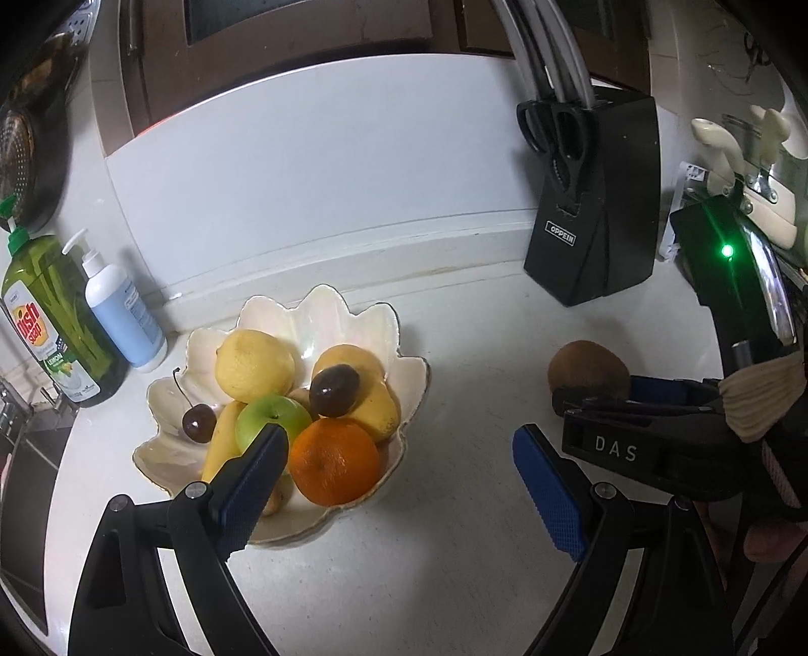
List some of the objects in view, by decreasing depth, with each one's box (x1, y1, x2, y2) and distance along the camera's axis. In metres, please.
- black knife block: [524, 87, 661, 306], 0.239 m
- white scalloped bowl: [133, 285, 429, 544], 0.236 m
- yellow pear: [215, 329, 295, 403], 0.193 m
- yellow pear: [345, 379, 400, 442], 0.173 m
- green apple: [235, 395, 312, 454], 0.172 m
- yellow pear: [200, 401, 245, 483], 0.166 m
- orange fruit: [287, 418, 381, 506], 0.138 m

